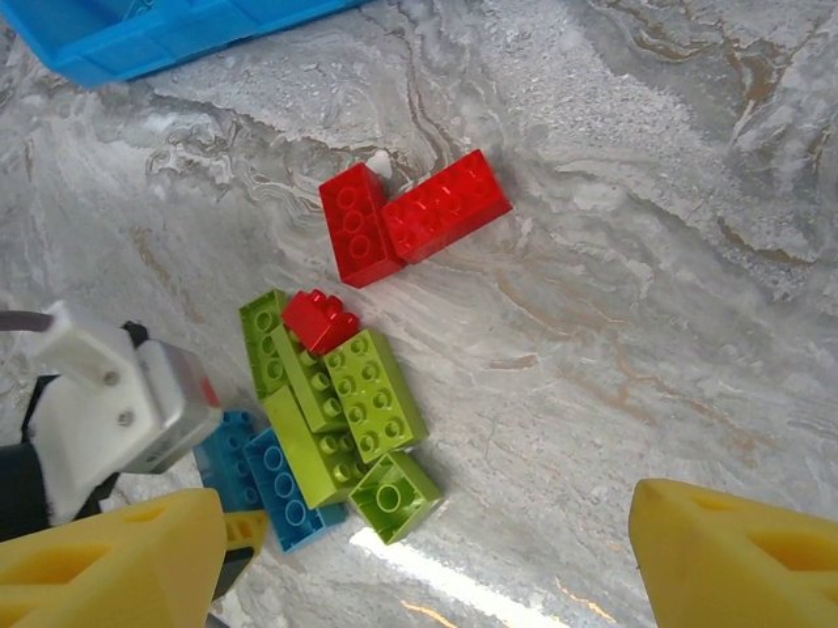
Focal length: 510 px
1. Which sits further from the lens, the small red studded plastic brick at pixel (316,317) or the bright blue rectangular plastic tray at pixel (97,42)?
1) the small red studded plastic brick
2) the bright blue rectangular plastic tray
2
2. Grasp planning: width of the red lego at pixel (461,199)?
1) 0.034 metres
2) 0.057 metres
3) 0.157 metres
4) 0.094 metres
1
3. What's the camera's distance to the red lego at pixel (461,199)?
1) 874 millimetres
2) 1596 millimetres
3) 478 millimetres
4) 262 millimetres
4
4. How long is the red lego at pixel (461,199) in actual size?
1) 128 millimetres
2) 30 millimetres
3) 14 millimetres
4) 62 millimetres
4
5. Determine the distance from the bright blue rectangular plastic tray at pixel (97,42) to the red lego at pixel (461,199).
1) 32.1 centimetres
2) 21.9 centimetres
1
